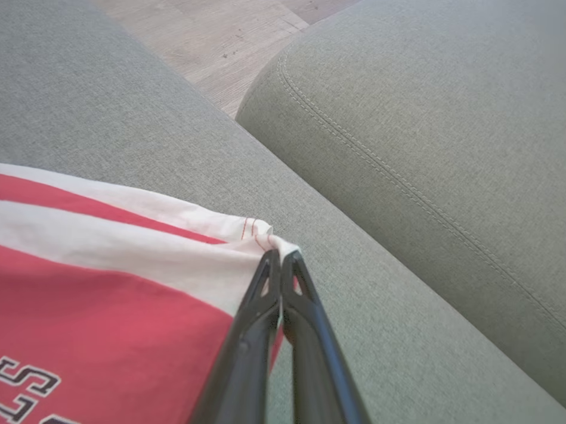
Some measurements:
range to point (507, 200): 29.1 cm
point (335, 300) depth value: 17.9 cm
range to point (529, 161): 31.4 cm
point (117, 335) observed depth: 12.5 cm
